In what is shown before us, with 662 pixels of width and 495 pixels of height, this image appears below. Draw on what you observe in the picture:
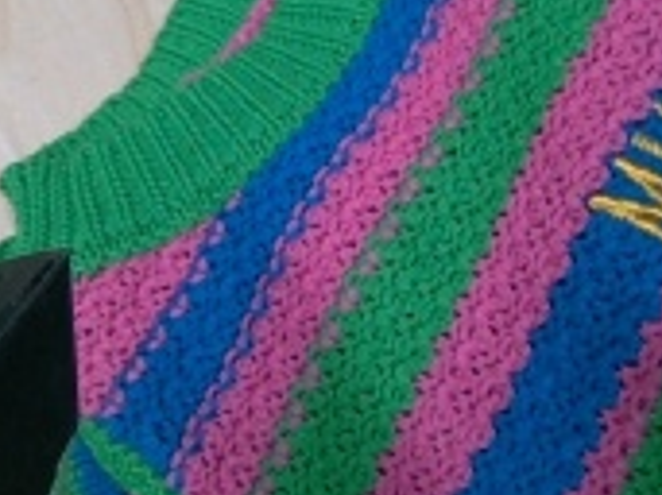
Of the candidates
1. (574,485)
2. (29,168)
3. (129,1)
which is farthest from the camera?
(129,1)

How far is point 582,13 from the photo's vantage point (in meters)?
0.137

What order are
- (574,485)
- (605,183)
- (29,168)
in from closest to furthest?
1. (574,485)
2. (605,183)
3. (29,168)

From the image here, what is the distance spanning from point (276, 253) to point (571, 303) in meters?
0.049

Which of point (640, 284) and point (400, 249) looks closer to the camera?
point (640, 284)

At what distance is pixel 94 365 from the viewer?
0.135 m

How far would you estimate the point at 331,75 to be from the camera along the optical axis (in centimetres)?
14.8

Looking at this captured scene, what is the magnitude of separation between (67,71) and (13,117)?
0.59 inches

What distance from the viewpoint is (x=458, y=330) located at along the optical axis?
0.418 ft

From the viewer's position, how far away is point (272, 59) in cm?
15.3

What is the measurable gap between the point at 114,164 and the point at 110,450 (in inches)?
1.92

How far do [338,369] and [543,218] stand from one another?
0.039 metres

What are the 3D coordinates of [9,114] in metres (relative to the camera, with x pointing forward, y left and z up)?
(0.176, 0.068, 0.028)

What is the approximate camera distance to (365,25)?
15.0 centimetres

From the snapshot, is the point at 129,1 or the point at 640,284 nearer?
the point at 640,284

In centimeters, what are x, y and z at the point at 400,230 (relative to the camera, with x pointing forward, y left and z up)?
(13.4, -1.1, 0.3)

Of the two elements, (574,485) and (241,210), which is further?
(241,210)

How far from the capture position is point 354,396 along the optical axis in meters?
0.129

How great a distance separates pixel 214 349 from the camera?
13.8 cm

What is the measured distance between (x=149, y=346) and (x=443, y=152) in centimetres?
5.7

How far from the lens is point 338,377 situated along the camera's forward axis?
0.130 m

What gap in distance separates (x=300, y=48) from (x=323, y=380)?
0.061 metres

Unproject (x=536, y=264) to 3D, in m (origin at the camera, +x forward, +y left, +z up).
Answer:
(0.121, -0.029, -0.002)
